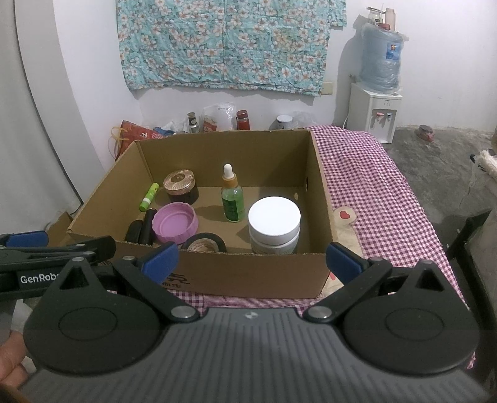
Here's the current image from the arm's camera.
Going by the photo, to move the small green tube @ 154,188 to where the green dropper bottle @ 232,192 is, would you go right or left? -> right
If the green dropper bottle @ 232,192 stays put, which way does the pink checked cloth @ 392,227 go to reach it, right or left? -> left
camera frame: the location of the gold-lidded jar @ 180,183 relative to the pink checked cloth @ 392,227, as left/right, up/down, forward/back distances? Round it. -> left: 13 in, up: 3 in, forward: 2 in
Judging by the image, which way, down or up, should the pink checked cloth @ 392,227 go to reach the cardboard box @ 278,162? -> up
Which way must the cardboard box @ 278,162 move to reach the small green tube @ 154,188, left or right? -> left
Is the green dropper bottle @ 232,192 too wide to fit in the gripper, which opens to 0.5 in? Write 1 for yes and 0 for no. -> 1
